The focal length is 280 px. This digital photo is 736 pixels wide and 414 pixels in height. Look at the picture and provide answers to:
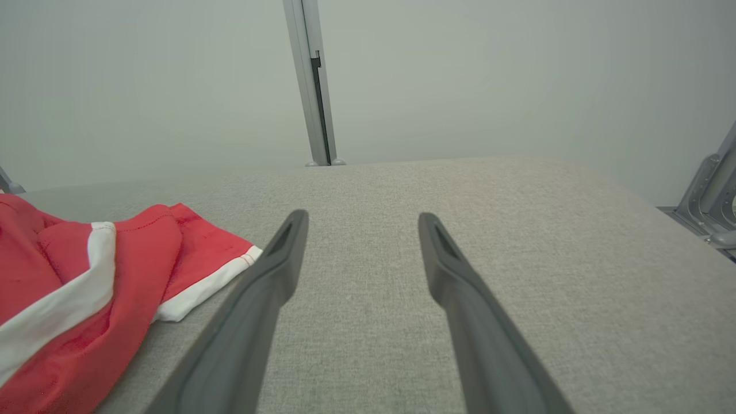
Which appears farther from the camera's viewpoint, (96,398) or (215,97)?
(215,97)

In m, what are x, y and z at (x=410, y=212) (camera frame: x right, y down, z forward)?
(0.046, 0.010, 0.298)

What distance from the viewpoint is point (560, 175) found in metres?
0.356

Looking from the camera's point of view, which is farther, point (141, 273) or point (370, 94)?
point (370, 94)

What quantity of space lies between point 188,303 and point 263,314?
0.618ft

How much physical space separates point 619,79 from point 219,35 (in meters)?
0.873

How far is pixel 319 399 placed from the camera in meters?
0.156

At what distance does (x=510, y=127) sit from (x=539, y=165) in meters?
0.324

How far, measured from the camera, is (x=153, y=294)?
0.200 m

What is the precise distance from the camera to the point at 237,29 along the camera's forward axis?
572 mm

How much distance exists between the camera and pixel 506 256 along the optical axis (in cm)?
23.7

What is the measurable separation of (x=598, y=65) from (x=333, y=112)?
1.941 ft

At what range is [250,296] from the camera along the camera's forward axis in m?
0.069

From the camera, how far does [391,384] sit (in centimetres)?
16.0

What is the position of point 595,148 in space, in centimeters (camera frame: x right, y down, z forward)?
(57.1, -13.6, 68.2)

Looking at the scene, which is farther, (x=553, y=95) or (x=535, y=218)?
(x=553, y=95)

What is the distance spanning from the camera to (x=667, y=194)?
738mm
